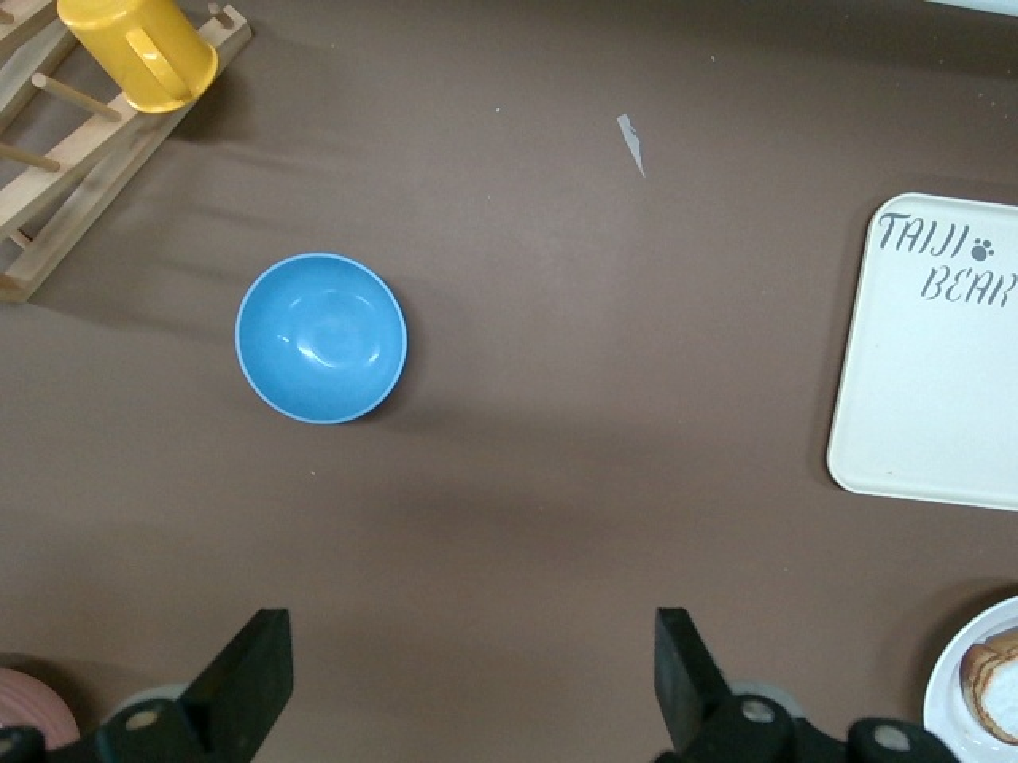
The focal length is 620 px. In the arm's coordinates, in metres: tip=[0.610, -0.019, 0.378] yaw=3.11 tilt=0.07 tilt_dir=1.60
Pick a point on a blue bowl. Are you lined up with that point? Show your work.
Blue bowl: at (320, 321)
Where the gripper would land: (501, 392)
Gap right in the image ~ -0.151 m
Gap up in the image ~ 0.066 m
Image right, in the arm's axes = (cos(yaw), sin(yaw)) = (cos(3.11), sin(3.11)) = (-1.000, 0.032)
Image up, in the arm's axes = (-sin(yaw), cos(yaw)) = (-0.032, -1.000)
Move = gap right * image right + gap up * image up = -0.151 * (-1.000, 0.032) + 0.066 * (-0.032, -1.000) = (0.149, -0.071) m
Goal = tip + move = (0.610, -0.019) + (0.149, -0.071) = (0.759, -0.090) m
Distance to move = sqrt(0.149**2 + (-0.071)**2) = 0.165 m
Lined up (within 0.02 m)? 0.165 >= 0.02, so no
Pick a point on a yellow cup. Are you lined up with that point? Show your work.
Yellow cup: at (143, 40)
Where the gripper would land: (501, 392)
Gap right in the image ~ -0.228 m
Gap up in the image ~ 0.258 m
Image right, in the arm's axes = (cos(yaw), sin(yaw)) = (cos(3.11), sin(3.11)) = (-1.000, 0.032)
Image up, in the arm's axes = (-sin(yaw), cos(yaw)) = (-0.032, -1.000)
Move = gap right * image right + gap up * image up = -0.228 * (-1.000, 0.032) + 0.258 * (-0.032, -1.000) = (0.220, -0.265) m
Goal = tip + move = (0.610, -0.019) + (0.220, -0.265) = (0.830, -0.284) m
Distance to move = sqrt(0.220**2 + (-0.265)**2) = 0.344 m
Lined up (within 0.02 m)? 0.344 >= 0.02, so no
